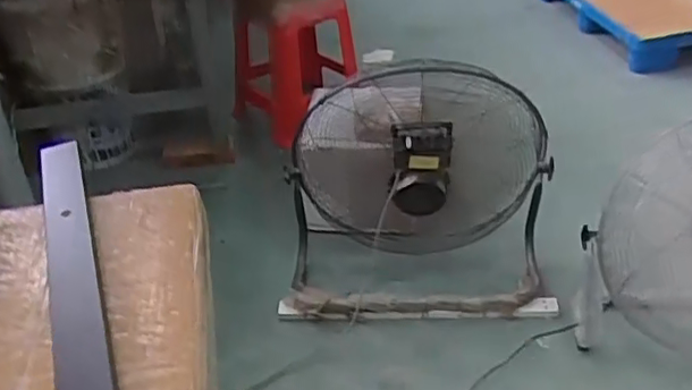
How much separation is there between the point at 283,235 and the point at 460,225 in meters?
0.481

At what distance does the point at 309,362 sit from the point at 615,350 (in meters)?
0.638

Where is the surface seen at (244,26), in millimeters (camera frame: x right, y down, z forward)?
(-304, -504, 2052)

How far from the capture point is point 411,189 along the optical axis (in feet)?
4.959

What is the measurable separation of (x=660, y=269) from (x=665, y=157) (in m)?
0.270

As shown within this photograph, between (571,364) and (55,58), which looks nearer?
(571,364)

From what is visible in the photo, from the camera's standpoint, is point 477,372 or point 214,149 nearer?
point 477,372

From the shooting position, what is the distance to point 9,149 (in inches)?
65.36

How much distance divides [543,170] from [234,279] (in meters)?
0.792

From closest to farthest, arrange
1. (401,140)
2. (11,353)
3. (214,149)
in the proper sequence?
(11,353), (401,140), (214,149)

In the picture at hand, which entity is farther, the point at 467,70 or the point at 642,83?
the point at 642,83

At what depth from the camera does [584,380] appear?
1.370 meters

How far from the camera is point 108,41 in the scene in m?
1.667

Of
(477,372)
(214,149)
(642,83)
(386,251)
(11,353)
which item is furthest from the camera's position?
(642,83)

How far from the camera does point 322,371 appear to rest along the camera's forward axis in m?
1.472

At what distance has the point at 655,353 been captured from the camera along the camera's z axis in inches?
53.30

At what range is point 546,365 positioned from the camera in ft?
4.627

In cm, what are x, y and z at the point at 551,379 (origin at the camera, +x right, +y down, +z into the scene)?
(41.5, 37.2, 138.4)

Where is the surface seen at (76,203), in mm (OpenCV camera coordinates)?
(-232, 7, 591)

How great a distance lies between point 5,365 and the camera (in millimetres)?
474

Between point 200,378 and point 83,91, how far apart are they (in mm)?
1468

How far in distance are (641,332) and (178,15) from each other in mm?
1651

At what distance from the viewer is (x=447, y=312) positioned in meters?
1.594
